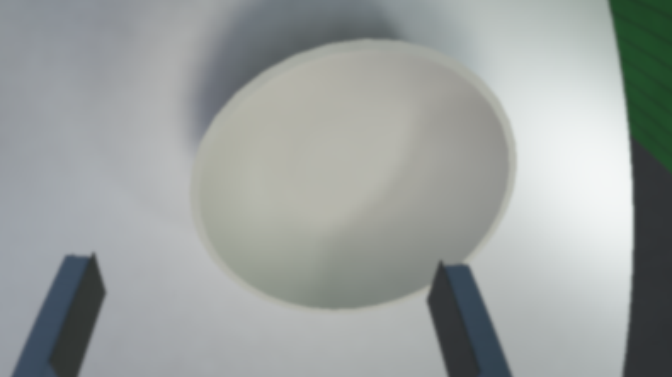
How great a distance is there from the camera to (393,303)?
182 millimetres

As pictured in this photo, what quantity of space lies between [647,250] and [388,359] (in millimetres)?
1529

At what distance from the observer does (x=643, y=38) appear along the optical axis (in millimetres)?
456

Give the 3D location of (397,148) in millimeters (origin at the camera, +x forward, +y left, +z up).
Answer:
(169, -22, 14)

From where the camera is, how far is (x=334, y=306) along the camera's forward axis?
180 mm

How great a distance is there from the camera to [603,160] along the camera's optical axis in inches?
7.58

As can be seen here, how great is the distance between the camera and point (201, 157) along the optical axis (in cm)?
13.3

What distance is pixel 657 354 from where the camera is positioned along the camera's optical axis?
1.90 m

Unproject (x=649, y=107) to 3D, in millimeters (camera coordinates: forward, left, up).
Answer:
(520, -409, 96)

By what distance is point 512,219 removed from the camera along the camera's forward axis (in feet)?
0.67

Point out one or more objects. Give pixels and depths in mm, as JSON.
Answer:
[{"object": "bowl", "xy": [353, 175], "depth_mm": 173}]

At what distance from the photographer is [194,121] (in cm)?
15.6
